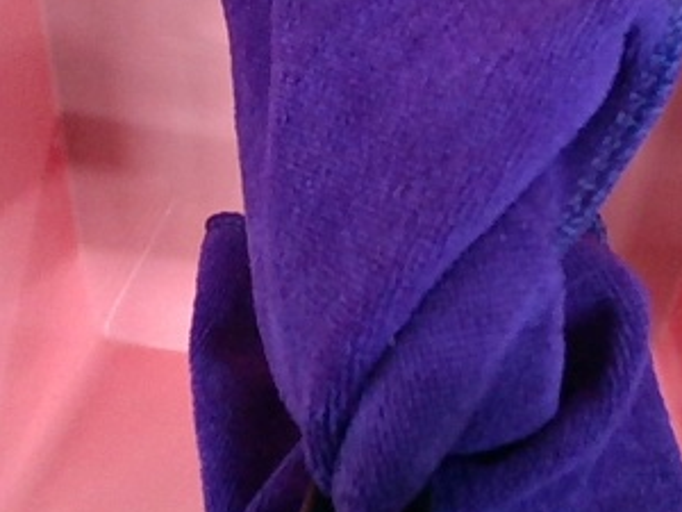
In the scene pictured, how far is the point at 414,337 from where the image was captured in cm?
13.6

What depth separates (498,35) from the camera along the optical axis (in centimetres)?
15.0

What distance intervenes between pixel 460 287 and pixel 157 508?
21.6cm

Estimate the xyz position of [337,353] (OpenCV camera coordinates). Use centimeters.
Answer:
(0.0, 1.5, 13.6)

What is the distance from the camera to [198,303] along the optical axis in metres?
0.215

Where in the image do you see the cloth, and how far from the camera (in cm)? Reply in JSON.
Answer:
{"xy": [435, 249], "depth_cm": 13.6}

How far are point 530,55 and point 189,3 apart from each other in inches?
5.87

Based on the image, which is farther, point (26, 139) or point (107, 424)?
point (107, 424)

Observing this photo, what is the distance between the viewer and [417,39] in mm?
159

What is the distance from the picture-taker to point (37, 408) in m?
0.331

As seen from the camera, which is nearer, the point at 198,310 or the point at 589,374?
the point at 589,374

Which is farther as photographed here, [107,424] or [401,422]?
[107,424]

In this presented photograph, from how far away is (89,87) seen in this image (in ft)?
0.950

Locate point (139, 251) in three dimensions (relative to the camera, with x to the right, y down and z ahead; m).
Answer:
(-0.073, -0.002, 0.334)

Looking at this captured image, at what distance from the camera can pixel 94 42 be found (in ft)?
0.913

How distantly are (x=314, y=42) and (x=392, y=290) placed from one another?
0.055m

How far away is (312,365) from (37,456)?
0.222 m

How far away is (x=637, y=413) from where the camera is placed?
0.159 meters
